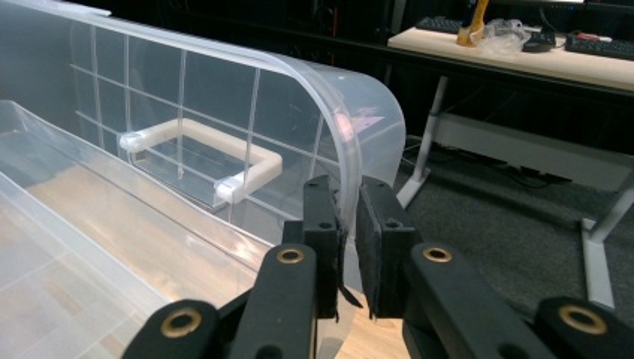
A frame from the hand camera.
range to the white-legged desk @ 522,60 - 853mm
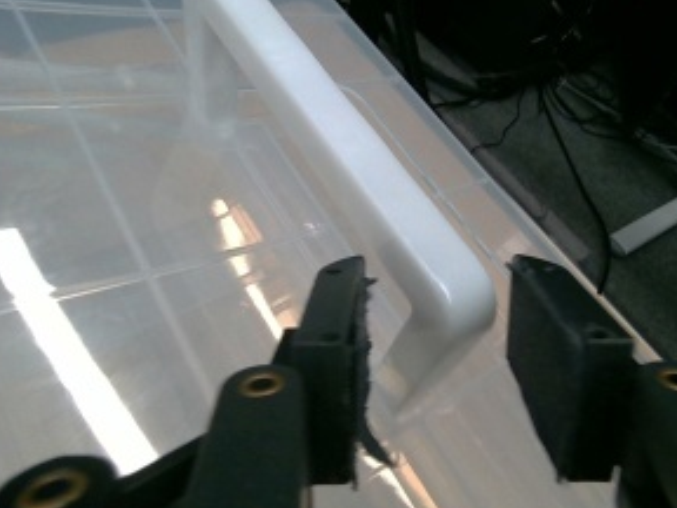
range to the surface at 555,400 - 80mm
